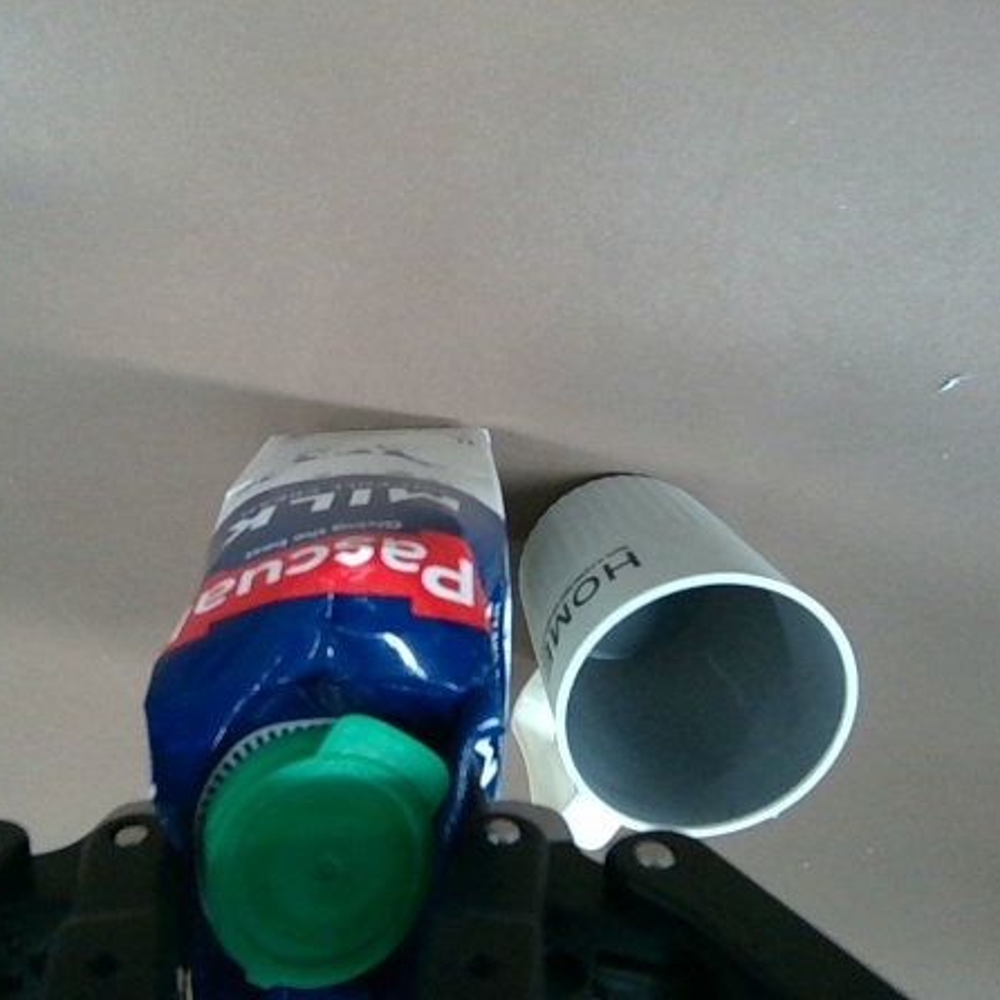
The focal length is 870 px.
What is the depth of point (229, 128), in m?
0.28
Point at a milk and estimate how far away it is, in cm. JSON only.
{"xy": [337, 664], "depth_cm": 11.6}
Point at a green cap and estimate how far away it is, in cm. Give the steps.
Location: (323, 850)
Opposite edges: (198, 852), (433, 852)
Span in the image = 433 - 198 = 235 px
Real span ≈ 2.9 cm
Distance from the camera = focal length × real span / span in the image = 870 × 2.9 / 235 = 10.7 cm
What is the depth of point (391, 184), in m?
0.28
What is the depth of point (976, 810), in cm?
35.7
